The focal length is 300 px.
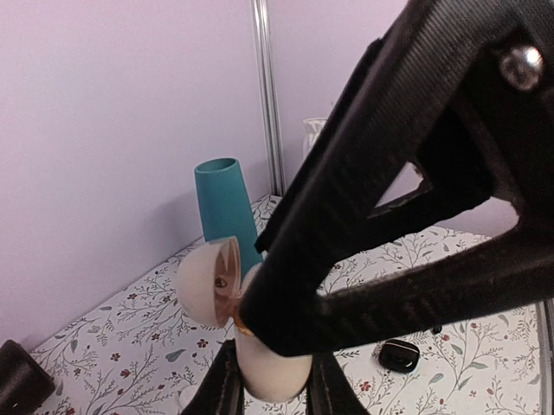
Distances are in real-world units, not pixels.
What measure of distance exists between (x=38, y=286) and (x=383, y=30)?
0.843 m

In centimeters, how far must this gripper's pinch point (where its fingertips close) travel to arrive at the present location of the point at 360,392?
28.9

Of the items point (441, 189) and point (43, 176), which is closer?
point (441, 189)

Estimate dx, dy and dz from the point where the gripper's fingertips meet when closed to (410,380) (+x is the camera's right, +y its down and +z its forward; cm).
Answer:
(17.0, 17.0, 20.3)

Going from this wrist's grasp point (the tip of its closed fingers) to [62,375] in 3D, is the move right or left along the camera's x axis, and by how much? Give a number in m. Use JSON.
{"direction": "left", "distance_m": 0.324}

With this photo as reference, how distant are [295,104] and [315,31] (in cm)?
20.4

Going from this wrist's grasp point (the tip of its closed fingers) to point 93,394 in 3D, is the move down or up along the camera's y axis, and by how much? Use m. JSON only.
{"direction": "down", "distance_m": 0.214}

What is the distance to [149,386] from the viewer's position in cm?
32.1

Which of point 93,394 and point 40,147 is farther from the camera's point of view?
point 40,147

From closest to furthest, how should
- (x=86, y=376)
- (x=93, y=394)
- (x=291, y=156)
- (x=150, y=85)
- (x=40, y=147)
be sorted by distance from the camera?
1. (x=93, y=394)
2. (x=86, y=376)
3. (x=40, y=147)
4. (x=150, y=85)
5. (x=291, y=156)

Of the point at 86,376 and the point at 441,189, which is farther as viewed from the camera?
the point at 86,376

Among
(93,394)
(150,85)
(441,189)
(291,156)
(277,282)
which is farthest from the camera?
(291,156)

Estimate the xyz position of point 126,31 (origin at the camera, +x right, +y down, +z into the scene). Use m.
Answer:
(-0.267, -0.312, 0.429)

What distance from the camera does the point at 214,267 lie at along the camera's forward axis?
0.075 metres

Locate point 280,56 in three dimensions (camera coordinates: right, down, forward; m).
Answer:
(0.018, -0.393, 0.726)

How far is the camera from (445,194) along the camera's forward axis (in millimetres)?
90

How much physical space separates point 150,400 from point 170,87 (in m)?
0.546

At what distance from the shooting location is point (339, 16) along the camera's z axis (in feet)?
1.939

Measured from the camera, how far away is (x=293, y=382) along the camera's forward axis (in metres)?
0.070

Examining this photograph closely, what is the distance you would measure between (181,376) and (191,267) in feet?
1.172

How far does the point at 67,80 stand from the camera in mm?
367

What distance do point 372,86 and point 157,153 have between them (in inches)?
22.48

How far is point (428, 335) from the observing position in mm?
356

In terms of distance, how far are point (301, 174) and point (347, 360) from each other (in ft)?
1.138

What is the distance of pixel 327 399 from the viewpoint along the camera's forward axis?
61 mm

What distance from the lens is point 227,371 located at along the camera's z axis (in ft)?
0.231

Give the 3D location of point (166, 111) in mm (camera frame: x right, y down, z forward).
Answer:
(-214, -184, 545)
